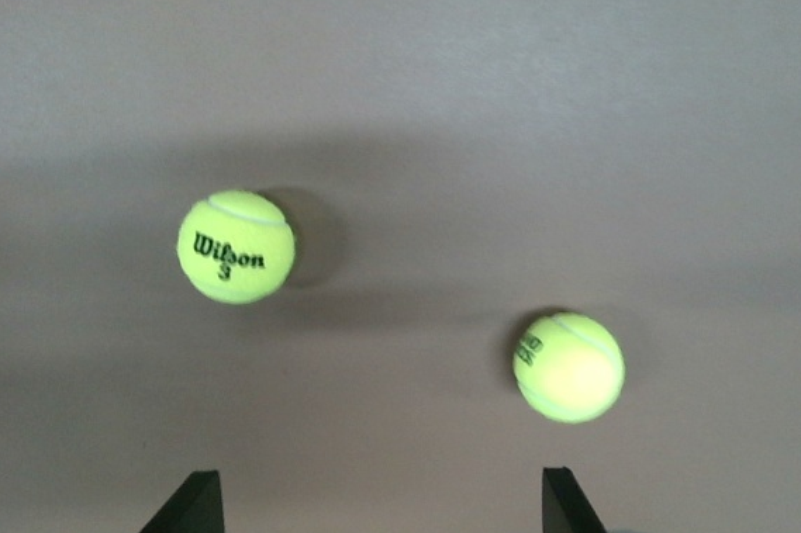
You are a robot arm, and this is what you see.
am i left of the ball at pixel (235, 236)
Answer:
no
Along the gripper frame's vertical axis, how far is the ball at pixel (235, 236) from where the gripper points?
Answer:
up by 0.068 meters
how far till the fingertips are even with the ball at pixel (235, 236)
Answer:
0.153 meters
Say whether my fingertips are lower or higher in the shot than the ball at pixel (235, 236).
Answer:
lower
